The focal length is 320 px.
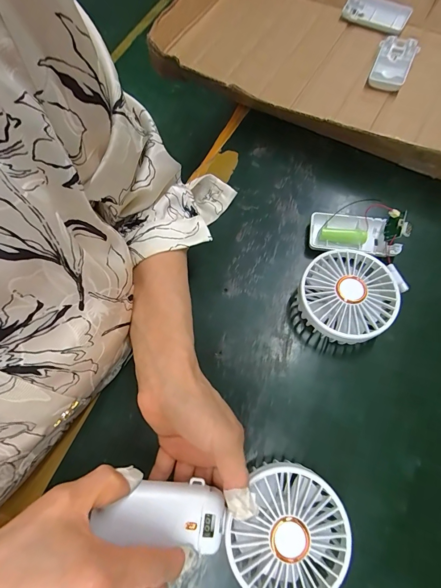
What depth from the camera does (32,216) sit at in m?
0.151

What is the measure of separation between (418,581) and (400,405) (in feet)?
0.419

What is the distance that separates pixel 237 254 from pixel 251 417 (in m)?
0.169

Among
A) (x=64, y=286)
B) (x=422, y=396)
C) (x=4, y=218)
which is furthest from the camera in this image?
(x=422, y=396)

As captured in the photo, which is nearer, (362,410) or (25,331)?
(25,331)

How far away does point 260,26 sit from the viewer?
0.506m

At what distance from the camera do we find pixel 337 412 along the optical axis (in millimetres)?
290

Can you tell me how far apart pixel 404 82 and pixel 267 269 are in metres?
0.319

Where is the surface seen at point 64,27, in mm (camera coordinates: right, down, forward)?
(-77, -132, 159)

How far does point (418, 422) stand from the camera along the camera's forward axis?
28.5cm

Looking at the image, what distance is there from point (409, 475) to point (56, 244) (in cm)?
32.1

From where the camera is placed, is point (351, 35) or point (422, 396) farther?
point (351, 35)

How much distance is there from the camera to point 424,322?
321mm

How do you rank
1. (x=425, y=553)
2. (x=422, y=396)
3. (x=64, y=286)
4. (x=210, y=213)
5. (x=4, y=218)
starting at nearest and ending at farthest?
(x=4, y=218) → (x=64, y=286) → (x=425, y=553) → (x=422, y=396) → (x=210, y=213)

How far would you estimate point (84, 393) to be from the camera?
23.9 centimetres

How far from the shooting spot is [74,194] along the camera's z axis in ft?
0.623

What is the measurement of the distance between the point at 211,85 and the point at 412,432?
0.447m

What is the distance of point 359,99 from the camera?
433 millimetres

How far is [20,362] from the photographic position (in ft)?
0.624

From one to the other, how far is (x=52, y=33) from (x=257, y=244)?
9.67 inches

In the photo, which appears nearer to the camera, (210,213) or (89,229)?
(89,229)

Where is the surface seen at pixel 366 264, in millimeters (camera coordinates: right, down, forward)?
(142, -29, 312)

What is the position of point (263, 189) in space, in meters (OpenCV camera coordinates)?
(0.052, -0.126, 0.387)
